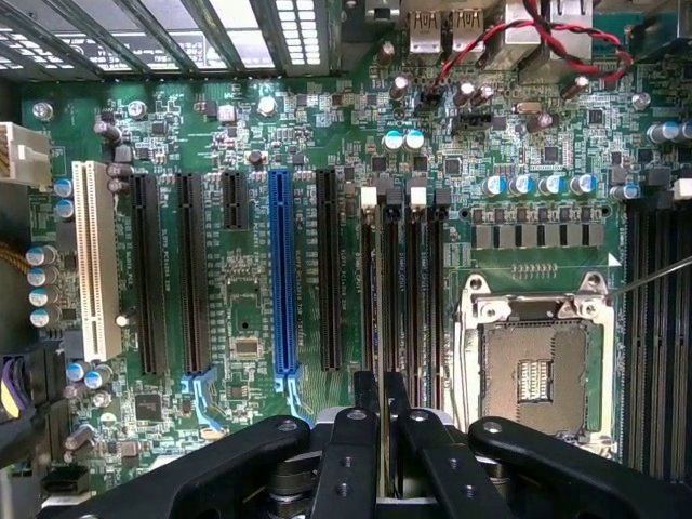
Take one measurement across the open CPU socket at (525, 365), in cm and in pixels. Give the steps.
Real span ≈ 7.8 cm
Opposite edges: (452, 366), (613, 364)
Apparent span = √((613 - 452)² + (366 - 364)²) = 161 px
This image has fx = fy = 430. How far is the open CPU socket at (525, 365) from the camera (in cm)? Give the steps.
Depth = focal length · real span / apparent span = 430 · 7.8 / 161 = 20.8 cm
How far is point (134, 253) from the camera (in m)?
0.189
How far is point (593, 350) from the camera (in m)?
0.201
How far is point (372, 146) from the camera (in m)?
0.193
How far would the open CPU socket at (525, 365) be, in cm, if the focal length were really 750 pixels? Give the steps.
Depth = focal length · real span / apparent span = 750 · 7.8 / 161 = 36.3 cm
